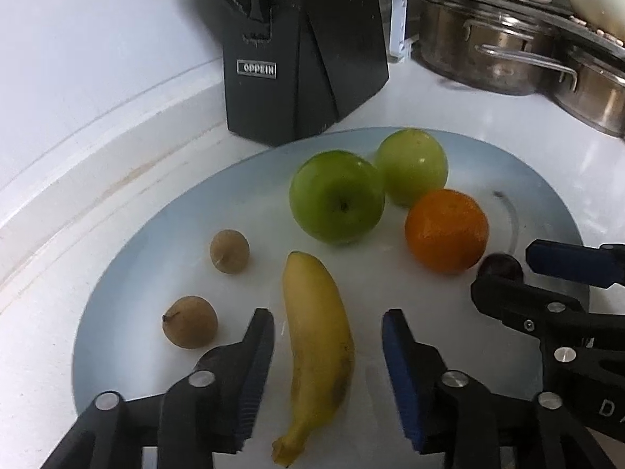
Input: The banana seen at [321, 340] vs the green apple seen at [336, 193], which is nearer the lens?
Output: the banana
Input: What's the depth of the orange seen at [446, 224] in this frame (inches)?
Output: roughly 6.1 in
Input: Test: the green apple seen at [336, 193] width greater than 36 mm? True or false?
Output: true
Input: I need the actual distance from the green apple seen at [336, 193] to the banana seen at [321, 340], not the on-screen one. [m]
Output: roughly 0.073 m
